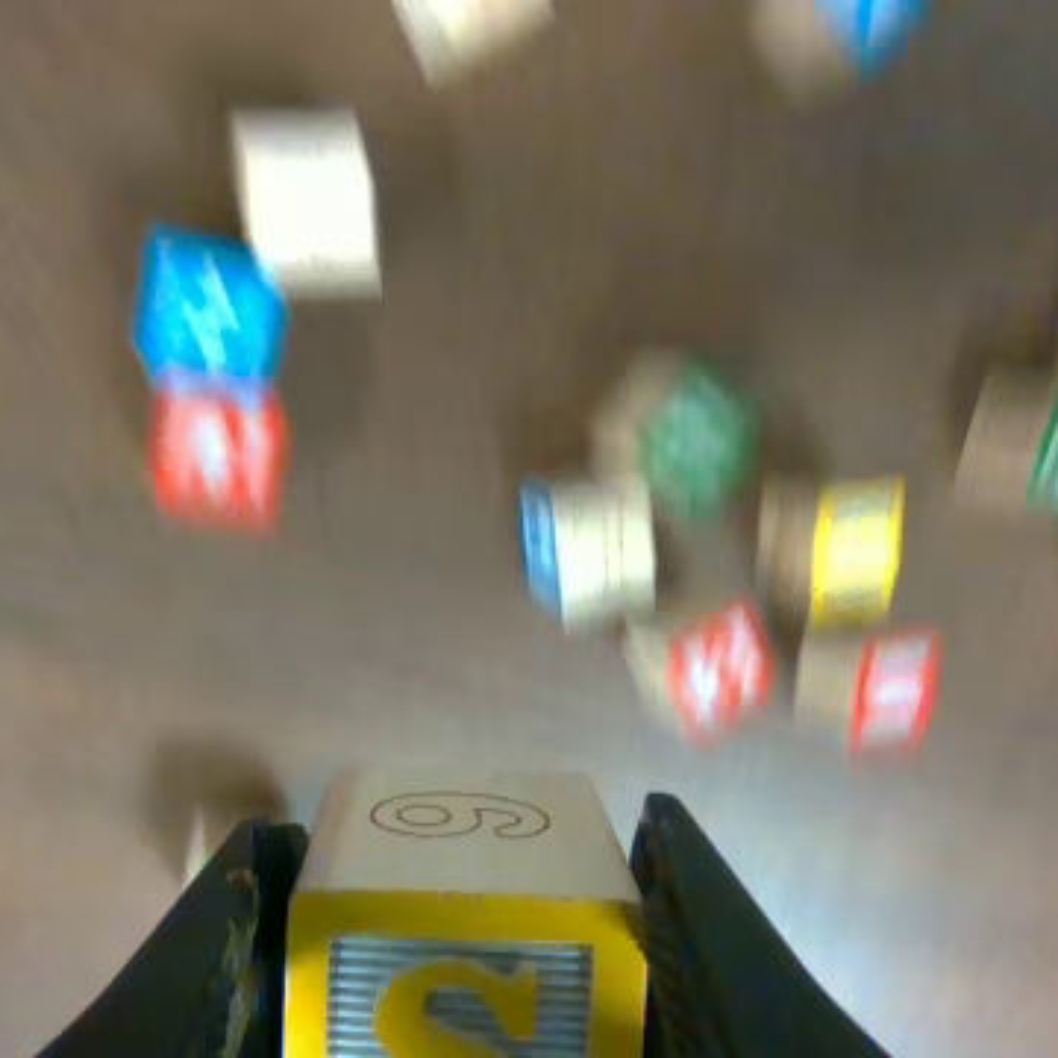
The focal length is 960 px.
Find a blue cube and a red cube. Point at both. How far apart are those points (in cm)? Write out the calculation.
Blue cube: pixel (213, 310), depth ≈ 23.5 cm
Red cube: pixel (218, 430), depth ≈ 24.1 cm
Gap in the image plane ≈ 2.9 cm
Depth gap = 24.1 - 23.5 = 0.6 cm
Total distance = √(gap in the image plane² + depth gap²) = √(2.9² + 0.6²) = 3.0 cm
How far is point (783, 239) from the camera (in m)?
0.303
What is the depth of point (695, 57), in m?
0.284
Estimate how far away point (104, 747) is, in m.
0.280
